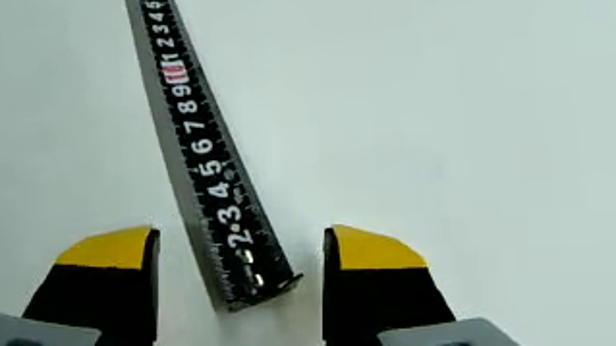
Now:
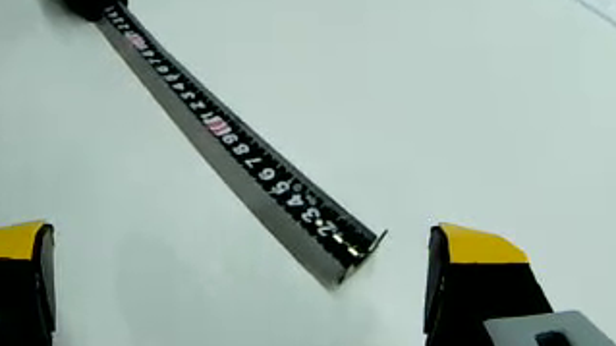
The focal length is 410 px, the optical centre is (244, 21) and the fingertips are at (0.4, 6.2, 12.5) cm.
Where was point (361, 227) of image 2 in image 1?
[280, 255]
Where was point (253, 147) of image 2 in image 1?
[203, 109]
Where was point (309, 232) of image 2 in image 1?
[215, 237]
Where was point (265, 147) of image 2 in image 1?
[215, 113]
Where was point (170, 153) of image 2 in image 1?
[121, 93]
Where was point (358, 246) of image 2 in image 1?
[266, 275]
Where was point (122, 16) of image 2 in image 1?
out of view
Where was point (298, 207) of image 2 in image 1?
[219, 200]
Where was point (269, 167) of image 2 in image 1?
[208, 138]
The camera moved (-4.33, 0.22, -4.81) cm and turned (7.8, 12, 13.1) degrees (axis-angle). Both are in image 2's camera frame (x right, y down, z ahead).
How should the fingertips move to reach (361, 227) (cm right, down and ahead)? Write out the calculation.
In image 1: (280, 255)
Lens distortion: large, but it mostly cancels out here
Without the rotation = (280, 255) rotated by (-7.8, -12, -13.1) degrees = (257, 326)
Shift in x = 257 - 361 = -104 px
Pixels from centre = 257 - 244 = 13 px
Depth = (focal length * move right - pixels from centre * move ahead) / shift = (410 * (-4.33) - 13 * (-4.81)) / (-104) = (-1775.3 - (-62.53)) / (-104) = -1712.77 / (-104) = 16.5 cm
Right of the camera ~ 5.3 cm
Down from the camera ~ 9.4 cm
Offset = (right, down, depth) - fingertips = (5.3, 9.4, 16.5) - (0.4, 6.2, 12.5) = (4.9, 3.2, 4.0) cm
Between the fingers? no
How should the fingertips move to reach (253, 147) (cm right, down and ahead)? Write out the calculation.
In image 1: (203, 109)
Lens distortion: small
Without the rotation = (203, 109) rotated by (-7.8, -12, -13.1) degrees = (140, 192)
Shift in x = 140 - 253 = -113 px
Pixels from centre = 140 - 244 = -104 px
Depth = (focal length * move right - pixels from centre * move ahead) / shift = (410 * (-4.33) - (-104) * (-4.81)) / (-113) = (-1775.3 - 500.24) / (-113) = -2275.54 / (-113) = 20.1 cm
Right of the camera ~ 0.5 cm
Down from the camera ~ 6.4 cm
Offset = (right, down, depth) - fingertips = (0.5, 6.4, 20.1) - (0.4, 6.2, 12.5) = (0.1, 0.2, 7.6) cm
Between the fingers? no
